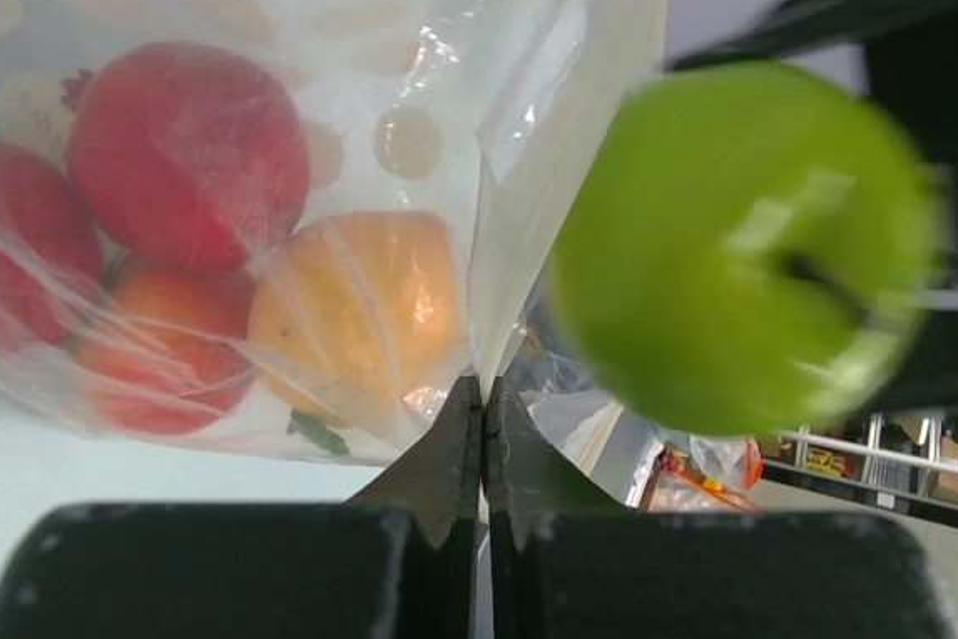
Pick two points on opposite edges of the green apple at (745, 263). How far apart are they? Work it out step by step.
True size ≈ 7.7 cm
Endpoints: (667, 425), (832, 83)
Size in the image = sqrt((832 - 667)^2 + (425 - 83)^2) = 380 px
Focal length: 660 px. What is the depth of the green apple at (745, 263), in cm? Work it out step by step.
Distance = focal length * true size / size in the image = 660 * 7.7 / 380 = 13.4 cm
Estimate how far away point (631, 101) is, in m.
0.141
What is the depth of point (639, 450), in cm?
104.7
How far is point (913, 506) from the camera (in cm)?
395.8
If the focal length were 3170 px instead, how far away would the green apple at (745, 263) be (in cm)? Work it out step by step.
Distance = focal length * true size / size in the image = 3170 * 7.7 / 380 = 64.2 cm
